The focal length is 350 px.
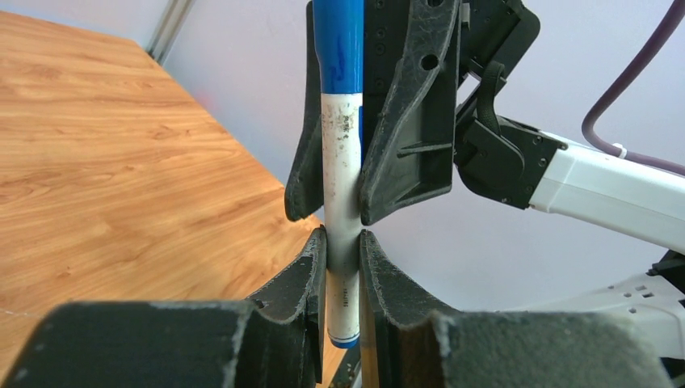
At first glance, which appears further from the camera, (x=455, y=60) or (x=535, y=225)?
(x=535, y=225)

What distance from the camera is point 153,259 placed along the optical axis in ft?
1.228

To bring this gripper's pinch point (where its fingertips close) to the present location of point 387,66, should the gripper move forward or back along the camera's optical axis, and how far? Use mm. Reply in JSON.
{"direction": "forward", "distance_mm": 36}

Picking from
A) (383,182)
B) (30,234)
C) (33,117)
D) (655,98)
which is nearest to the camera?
(383,182)

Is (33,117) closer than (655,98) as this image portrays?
Yes

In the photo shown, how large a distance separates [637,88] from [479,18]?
45.7 cm

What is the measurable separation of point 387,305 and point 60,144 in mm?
486

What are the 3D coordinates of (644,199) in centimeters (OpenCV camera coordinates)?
(22.5, 0.2, 26.3)

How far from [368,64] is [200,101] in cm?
69.1

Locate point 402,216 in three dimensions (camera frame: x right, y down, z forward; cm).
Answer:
(10.5, 3.7, 68.1)

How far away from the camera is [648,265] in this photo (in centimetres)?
56.7

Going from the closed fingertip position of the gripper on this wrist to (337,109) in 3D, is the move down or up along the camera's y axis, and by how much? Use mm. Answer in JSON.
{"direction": "up", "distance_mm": 48}

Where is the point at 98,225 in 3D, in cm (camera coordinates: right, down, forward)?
(-26.1, 2.9, 36.1)

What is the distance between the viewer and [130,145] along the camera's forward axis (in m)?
0.482

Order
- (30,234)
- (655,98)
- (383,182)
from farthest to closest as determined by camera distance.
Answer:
1. (655,98)
2. (30,234)
3. (383,182)

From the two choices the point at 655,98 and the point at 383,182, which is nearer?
the point at 383,182

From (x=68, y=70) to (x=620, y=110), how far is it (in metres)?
0.837

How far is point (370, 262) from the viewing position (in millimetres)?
106

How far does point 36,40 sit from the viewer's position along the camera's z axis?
51.5 centimetres

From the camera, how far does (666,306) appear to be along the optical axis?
11.53 inches

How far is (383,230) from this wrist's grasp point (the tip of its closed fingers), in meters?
0.555

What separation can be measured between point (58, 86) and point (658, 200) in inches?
26.93

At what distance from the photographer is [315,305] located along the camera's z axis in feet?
0.254

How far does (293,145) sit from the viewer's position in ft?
2.374

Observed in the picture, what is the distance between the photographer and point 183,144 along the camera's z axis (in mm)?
568

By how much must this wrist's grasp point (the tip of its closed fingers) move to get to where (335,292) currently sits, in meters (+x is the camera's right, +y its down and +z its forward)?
(-0.004, 0.022, -0.003)

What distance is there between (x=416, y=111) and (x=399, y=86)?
22 millimetres
